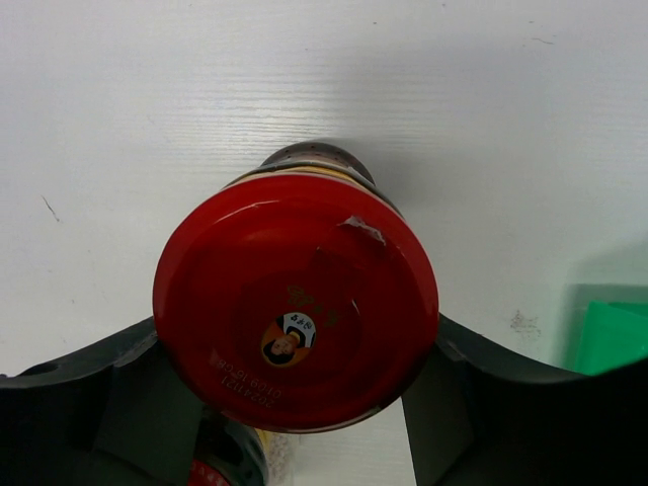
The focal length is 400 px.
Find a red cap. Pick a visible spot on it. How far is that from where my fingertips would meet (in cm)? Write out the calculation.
Where the fingertips would meet: at (305, 294), depth ~ 14.9 cm
Red cap: at (296, 301), depth ~ 9.1 cm
Ahead = object depth - fingertip depth = 9.1 - 14.9 = -5.8 cm
Right of the fingertips ~ 0.0 cm
Down from the fingertips ~ -0.5 cm
Distance = sqrt(ahead**2 + right**2 + down**2) = sqrt((-5.8)**2 + 0.0**2 + (-0.5)**2) = 5.8 cm
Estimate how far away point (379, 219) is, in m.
0.09
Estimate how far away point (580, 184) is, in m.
0.21
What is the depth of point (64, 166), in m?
0.23
